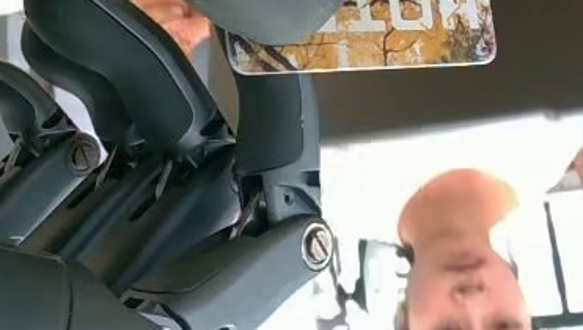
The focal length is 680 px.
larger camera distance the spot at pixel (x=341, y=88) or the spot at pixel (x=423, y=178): spot at pixel (x=423, y=178)
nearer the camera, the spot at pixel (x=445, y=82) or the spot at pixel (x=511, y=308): spot at pixel (x=445, y=82)
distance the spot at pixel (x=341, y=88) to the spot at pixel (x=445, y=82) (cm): 3.9
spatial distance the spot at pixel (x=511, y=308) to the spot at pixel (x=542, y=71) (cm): 59.4
